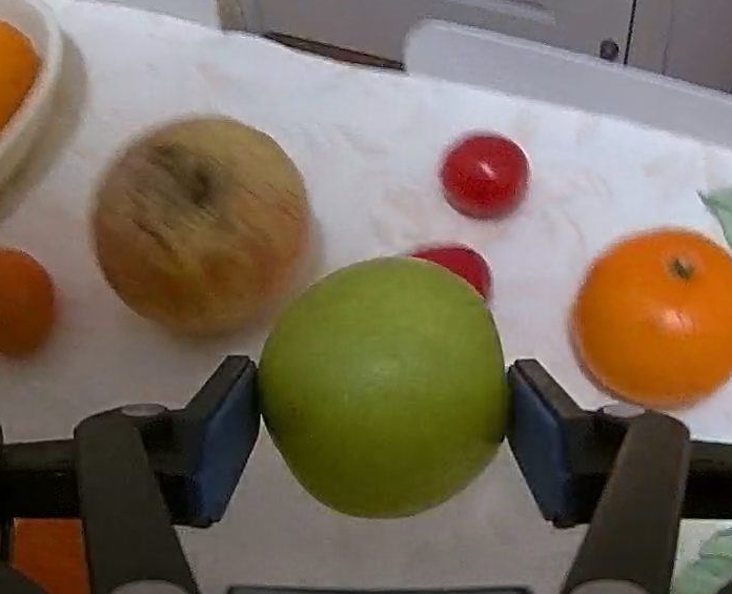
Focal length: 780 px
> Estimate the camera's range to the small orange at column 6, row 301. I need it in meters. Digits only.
0.25
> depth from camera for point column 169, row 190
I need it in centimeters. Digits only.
23
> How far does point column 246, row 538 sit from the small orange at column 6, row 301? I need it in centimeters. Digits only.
12
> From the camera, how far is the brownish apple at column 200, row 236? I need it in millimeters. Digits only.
228
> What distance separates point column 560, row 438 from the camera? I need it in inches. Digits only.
4
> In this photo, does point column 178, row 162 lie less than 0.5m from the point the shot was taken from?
Yes
